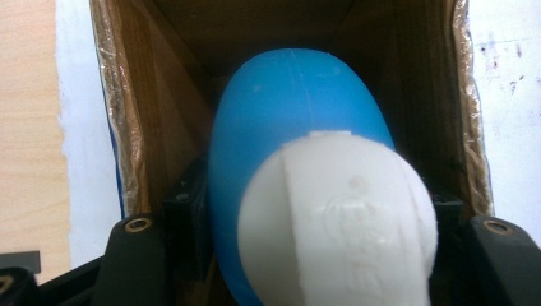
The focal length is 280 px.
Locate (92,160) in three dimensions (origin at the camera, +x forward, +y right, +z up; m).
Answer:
(0.244, -0.158, -0.006)

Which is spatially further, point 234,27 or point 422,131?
point 234,27

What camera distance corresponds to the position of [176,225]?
7.1 centimetres

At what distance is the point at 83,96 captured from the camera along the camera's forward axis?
0.24m

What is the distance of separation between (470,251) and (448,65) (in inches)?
2.00

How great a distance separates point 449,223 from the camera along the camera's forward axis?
0.07 m

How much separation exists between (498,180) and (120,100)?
0.966 ft

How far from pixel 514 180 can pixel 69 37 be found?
0.41 m

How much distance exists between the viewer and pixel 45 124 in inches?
9.81

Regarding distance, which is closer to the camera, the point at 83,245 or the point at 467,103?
the point at 467,103

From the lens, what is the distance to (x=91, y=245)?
24.6 centimetres

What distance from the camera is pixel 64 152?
0.25 meters

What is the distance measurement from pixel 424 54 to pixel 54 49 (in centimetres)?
29.9

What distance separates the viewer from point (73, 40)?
244 millimetres

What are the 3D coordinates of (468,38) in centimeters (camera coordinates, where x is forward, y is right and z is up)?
(7.5, 5.4, 3.1)

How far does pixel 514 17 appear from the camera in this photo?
243mm

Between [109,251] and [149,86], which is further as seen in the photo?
[149,86]
